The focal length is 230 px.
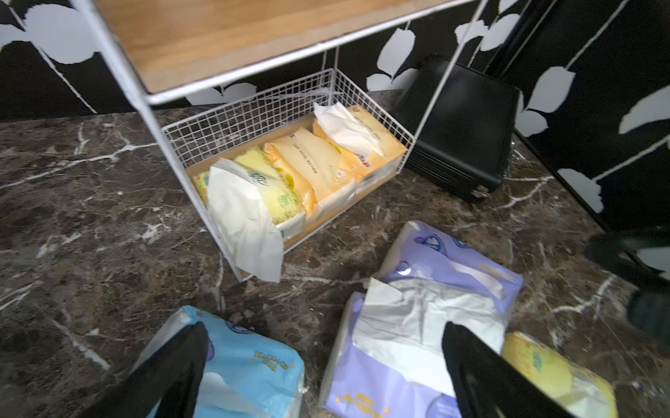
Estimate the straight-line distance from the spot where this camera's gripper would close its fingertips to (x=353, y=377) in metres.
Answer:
0.149

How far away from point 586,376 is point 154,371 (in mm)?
367

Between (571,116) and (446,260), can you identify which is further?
(571,116)

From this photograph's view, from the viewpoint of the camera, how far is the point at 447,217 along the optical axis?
38.5 centimetres

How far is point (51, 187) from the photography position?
0.328 meters

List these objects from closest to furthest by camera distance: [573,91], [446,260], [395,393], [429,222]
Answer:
[395,393] < [446,260] < [429,222] < [573,91]

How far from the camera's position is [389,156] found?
35.2 cm

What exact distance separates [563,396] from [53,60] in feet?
2.500

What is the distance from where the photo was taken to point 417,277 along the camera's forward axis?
0.868 ft

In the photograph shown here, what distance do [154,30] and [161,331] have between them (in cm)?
23.7

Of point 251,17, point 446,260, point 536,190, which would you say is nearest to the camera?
point 251,17

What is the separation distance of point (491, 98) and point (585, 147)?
0.743 ft

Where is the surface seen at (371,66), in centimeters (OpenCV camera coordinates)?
(9.4, -28.6, 52.4)

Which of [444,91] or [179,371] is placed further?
[444,91]

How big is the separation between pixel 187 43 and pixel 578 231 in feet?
1.914

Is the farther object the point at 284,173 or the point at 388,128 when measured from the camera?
the point at 388,128

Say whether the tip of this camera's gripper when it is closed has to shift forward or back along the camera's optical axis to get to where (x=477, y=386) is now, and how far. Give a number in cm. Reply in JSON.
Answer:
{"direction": "back", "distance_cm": 1.9}

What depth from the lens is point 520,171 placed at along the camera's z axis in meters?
0.462

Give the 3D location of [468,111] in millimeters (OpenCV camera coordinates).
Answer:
(259, -158, 436)

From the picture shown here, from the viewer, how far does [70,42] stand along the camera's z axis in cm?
35.0

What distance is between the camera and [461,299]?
23.9cm

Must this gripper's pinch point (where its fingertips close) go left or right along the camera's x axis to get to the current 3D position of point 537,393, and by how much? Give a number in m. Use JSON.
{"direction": "right", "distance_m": 0.053}

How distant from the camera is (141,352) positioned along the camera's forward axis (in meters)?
0.246

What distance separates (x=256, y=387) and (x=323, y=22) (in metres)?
0.264

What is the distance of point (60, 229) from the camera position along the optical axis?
0.300 m

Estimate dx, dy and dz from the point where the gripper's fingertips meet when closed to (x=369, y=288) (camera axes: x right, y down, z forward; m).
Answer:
(0.042, 0.033, 0.149)

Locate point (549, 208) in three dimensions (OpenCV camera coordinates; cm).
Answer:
(39.6, 0.9, 42.1)
